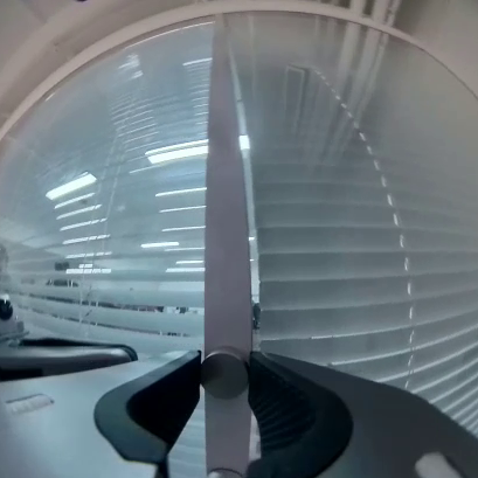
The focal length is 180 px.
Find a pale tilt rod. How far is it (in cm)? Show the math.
Position in the image: (227, 262)
Edges: (204, 284), (250, 285)
Size in the image = √((250 - 204)² + (285 - 284)²) = 46 px
True size ≈ 3.3 cm
Distance from the camera = focal length · true size / size in the image = 180 · 3.3 / 46 = 12.9 cm
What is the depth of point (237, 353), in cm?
10.3
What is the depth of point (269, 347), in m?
0.127
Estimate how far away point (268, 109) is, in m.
0.174
